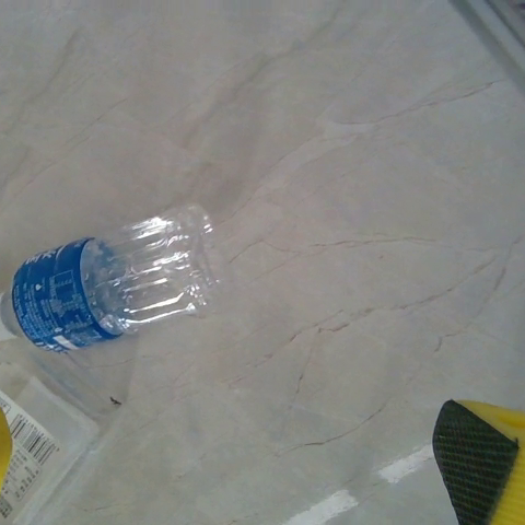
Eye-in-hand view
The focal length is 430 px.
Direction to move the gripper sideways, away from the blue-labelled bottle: right.
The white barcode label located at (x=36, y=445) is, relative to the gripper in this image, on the left.
